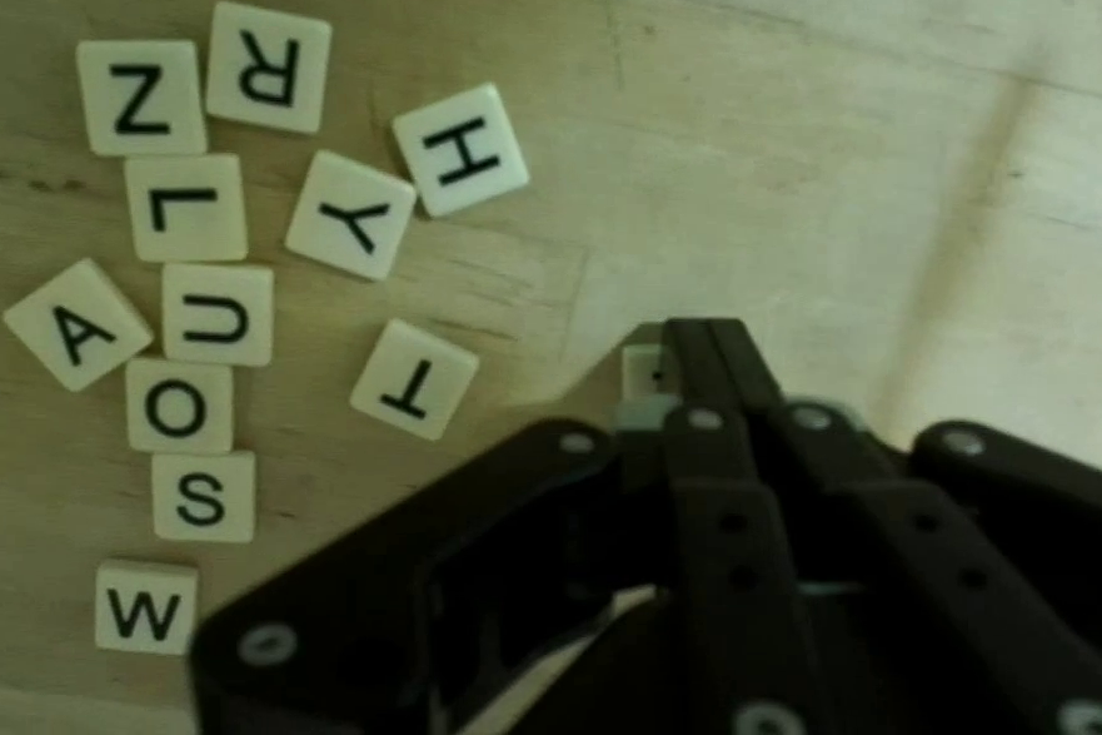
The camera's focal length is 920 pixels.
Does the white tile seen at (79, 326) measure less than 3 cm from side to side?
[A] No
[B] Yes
B
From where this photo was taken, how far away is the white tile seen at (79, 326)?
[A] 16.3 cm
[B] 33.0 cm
A
